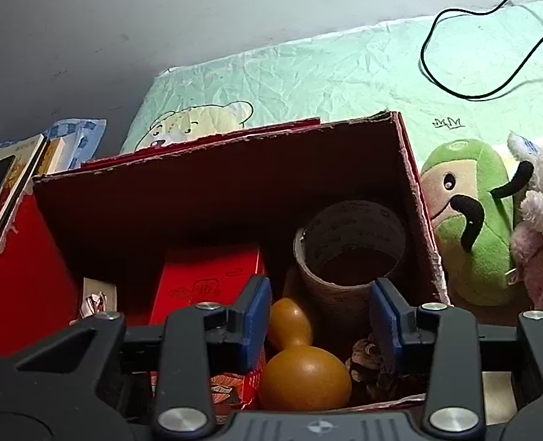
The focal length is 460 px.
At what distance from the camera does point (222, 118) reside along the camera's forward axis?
58.3 cm

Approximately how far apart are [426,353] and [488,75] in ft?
1.70

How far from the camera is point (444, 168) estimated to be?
33.2 cm

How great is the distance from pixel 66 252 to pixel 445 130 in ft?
1.31

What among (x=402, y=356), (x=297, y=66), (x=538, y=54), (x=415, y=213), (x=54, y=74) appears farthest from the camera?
(x=54, y=74)

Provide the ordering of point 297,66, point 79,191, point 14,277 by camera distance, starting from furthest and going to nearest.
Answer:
point 297,66 > point 79,191 > point 14,277

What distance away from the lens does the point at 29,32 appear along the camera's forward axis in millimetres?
664

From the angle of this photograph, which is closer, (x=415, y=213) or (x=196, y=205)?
(x=415, y=213)

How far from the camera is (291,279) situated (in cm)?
35.6

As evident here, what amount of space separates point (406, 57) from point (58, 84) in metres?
0.59

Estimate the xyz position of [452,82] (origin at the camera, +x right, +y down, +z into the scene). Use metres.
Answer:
(0.220, -0.167, 0.516)

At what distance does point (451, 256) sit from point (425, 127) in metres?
0.21

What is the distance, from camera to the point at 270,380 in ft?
0.91

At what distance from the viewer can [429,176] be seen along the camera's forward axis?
341mm

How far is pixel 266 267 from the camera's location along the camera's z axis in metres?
0.40

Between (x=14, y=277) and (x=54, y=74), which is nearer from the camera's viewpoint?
(x=14, y=277)

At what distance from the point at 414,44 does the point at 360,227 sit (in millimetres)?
357

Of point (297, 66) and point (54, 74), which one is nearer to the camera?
point (297, 66)

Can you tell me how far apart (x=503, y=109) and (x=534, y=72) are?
9.5 centimetres

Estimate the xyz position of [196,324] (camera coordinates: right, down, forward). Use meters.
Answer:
(-0.016, 0.021, 0.092)

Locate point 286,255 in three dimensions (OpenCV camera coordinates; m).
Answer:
(0.013, 0.030, 0.395)

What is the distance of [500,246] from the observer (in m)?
0.29

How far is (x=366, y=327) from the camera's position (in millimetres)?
325
